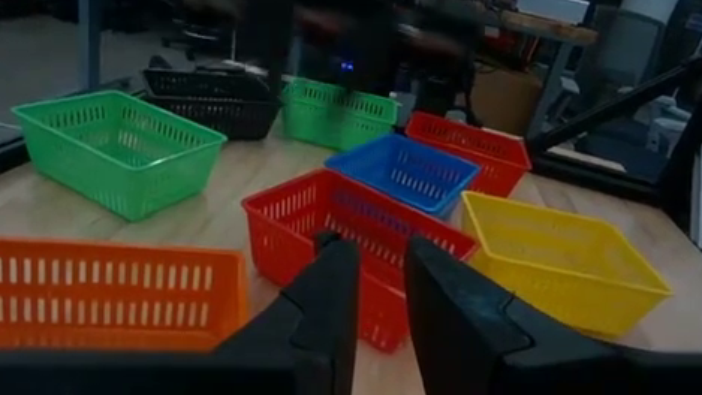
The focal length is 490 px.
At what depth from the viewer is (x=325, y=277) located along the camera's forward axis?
82 mm

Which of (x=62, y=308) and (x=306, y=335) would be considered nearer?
(x=306, y=335)

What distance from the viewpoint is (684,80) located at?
2.237 ft

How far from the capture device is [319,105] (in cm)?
64.1

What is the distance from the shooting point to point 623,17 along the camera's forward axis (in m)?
2.841

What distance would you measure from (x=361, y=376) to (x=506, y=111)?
2.506 m

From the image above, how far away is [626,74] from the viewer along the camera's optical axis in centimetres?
289.3

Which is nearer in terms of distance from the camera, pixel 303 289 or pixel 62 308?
pixel 303 289

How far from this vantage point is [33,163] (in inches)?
17.29

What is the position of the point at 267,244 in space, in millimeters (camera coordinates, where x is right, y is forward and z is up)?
(-62, 361, -35)

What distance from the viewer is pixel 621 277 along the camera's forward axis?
435mm

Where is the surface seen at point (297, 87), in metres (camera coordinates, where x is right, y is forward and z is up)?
(-0.078, 0.700, 0.160)

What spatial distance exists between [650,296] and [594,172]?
16.18 inches

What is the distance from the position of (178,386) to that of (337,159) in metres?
0.463

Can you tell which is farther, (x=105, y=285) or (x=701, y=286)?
(x=701, y=286)

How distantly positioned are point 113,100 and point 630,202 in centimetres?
72.1

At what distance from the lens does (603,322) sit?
40.5cm

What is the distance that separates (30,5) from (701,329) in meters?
4.850

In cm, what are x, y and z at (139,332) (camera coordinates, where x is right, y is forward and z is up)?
(-13.0, 30.0, -8.4)

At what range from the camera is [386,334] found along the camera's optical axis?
1.083 feet

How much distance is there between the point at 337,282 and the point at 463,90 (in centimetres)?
69.6

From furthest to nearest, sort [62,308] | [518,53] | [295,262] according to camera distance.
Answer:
1. [518,53]
2. [295,262]
3. [62,308]

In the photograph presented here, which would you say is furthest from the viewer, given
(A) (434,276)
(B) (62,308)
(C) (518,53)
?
(C) (518,53)
